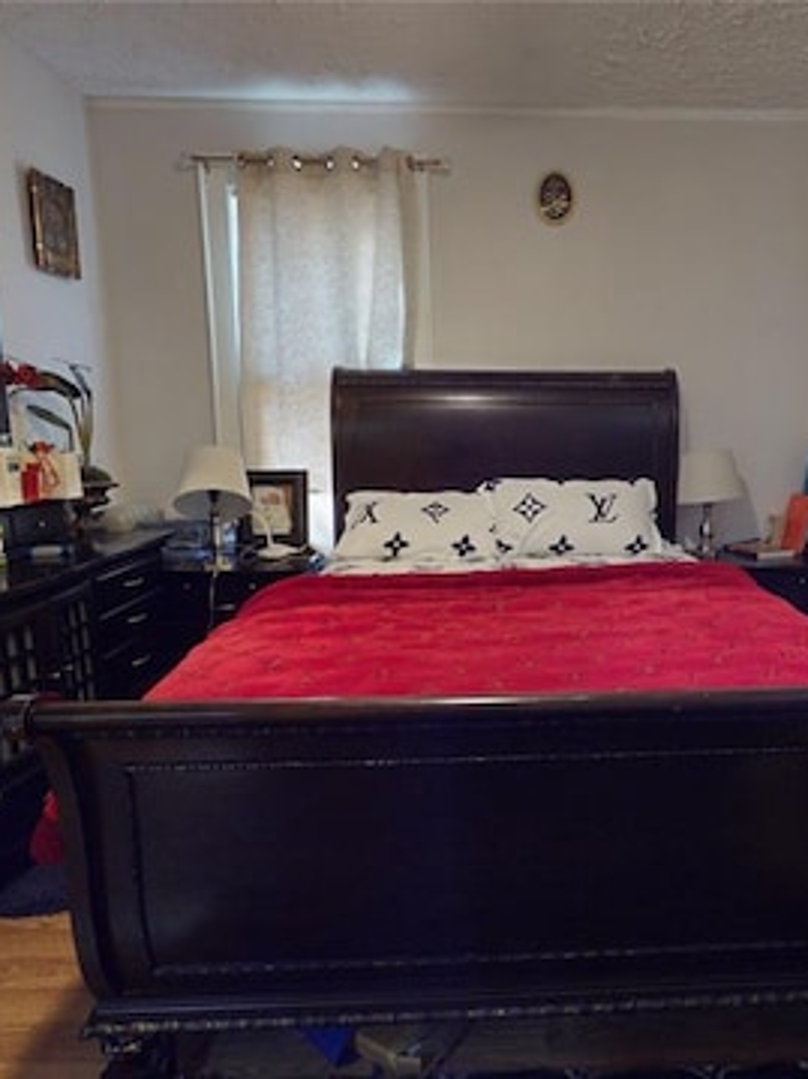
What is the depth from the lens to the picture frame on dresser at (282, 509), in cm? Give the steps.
Edge pixels: (279, 469), (279, 544)
Actual span across the line of sight ≈ 34.5 cm
Span in pixels = 544 - 469 = 75 px
Focal length ≈ 750 px
Distance from the camera = focal length × actual span / span in pixels = 750 × 34.5 / 75 = 345.0 cm
